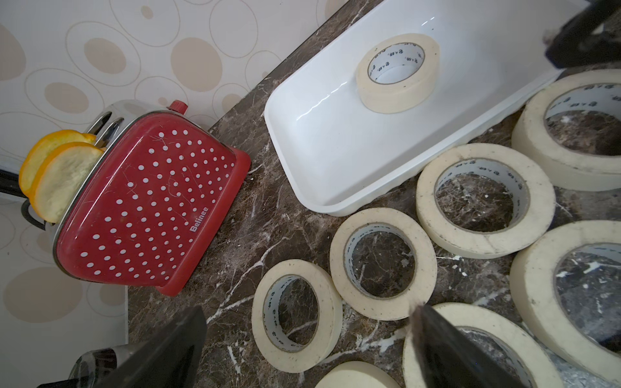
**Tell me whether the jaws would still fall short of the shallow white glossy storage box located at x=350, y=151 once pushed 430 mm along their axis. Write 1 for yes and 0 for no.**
0

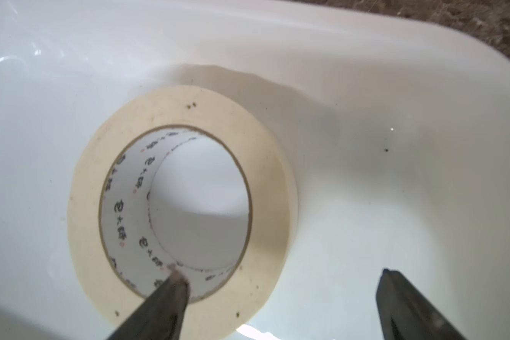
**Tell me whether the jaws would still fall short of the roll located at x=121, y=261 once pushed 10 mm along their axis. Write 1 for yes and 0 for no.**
1

